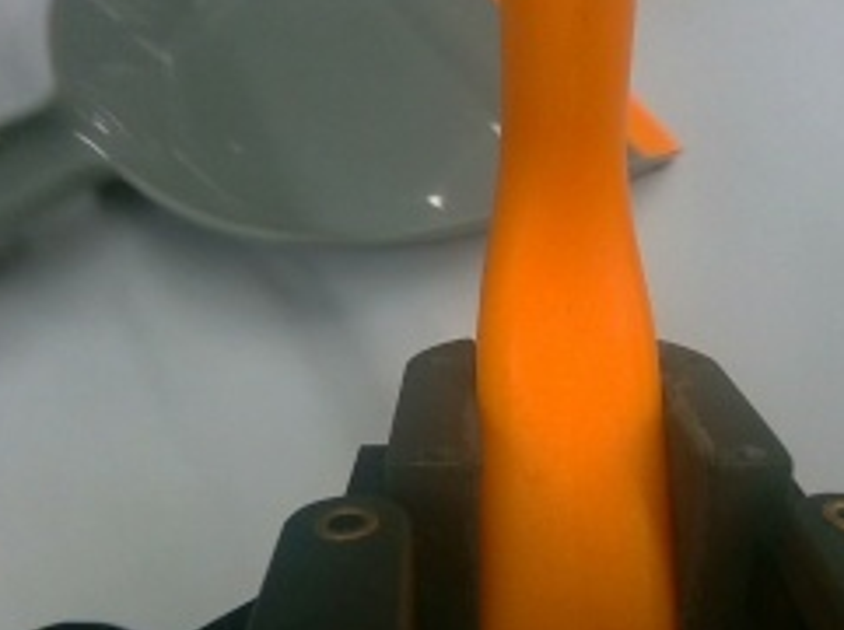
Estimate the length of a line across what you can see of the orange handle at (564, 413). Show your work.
True size ≈ 1.8 cm
Endpoints: (481, 413), (660, 413)
Size in the image = 660 − 481 = 179 px
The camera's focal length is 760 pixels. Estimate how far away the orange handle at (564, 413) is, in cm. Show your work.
Distance from the camera = focal length × true size ÷ size in the image = 760 × 1.8 ÷ 179 = 7.6 cm
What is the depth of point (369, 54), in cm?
25.0
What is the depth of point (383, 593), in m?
0.063
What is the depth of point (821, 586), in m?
0.065
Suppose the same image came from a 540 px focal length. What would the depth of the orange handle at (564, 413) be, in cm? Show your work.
Distance from the camera = focal length × true size ÷ size in the image = 540 × 1.8 ÷ 179 = 5.4 cm
